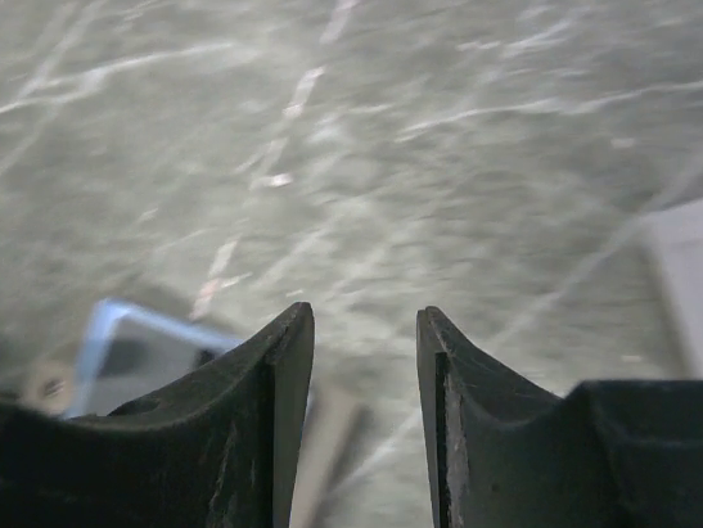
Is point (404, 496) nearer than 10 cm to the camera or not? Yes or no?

no

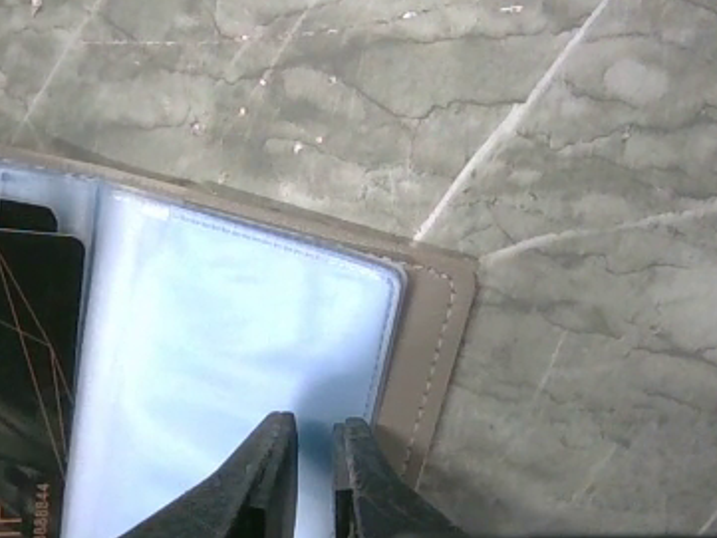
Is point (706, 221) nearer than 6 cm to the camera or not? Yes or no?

no

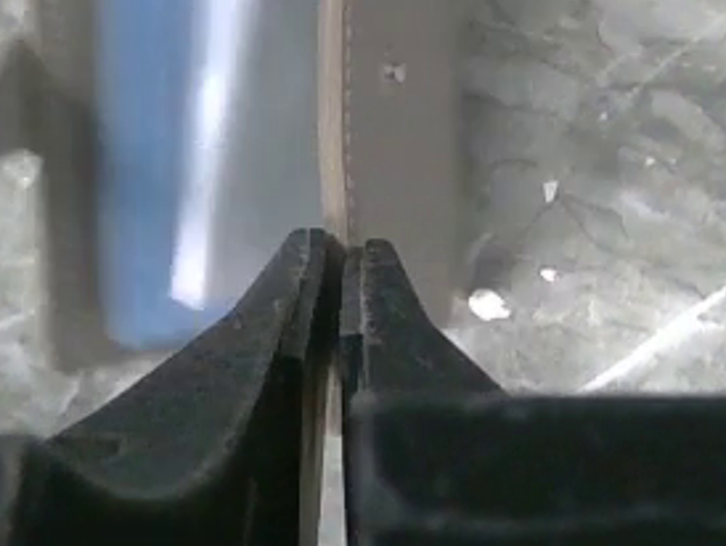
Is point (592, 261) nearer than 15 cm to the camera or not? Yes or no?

no

